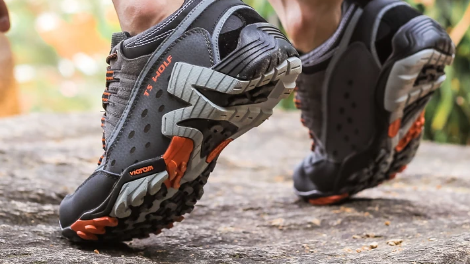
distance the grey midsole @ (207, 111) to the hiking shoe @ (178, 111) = 2.8 cm
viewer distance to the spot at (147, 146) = 82.9 cm
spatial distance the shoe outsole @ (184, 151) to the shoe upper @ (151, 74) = 7.8 cm
